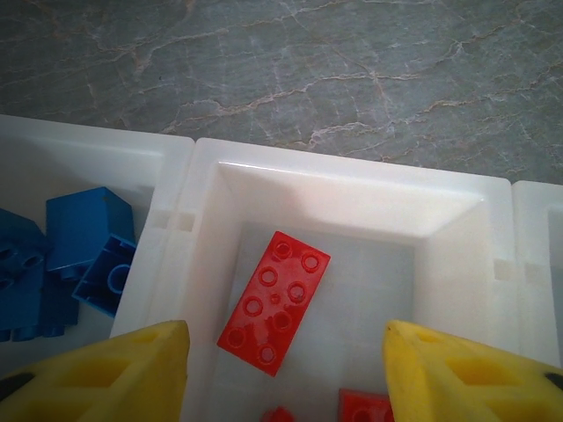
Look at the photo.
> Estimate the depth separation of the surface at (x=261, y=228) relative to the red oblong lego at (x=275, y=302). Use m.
Around 0.031 m
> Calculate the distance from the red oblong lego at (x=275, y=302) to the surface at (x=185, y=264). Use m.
Around 0.062 m
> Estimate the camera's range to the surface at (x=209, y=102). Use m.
Around 0.235 m
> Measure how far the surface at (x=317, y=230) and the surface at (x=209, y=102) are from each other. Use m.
Around 0.118 m
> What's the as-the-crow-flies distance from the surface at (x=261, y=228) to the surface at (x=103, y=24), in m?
Around 0.209 m
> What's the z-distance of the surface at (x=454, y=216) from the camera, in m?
Around 0.141 m
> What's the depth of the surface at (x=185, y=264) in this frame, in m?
Around 0.119 m
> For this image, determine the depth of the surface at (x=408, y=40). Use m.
Around 0.249 m
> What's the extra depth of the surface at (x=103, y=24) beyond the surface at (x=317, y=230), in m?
Around 0.071 m
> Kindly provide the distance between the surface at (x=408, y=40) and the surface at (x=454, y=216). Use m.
Around 0.168 m
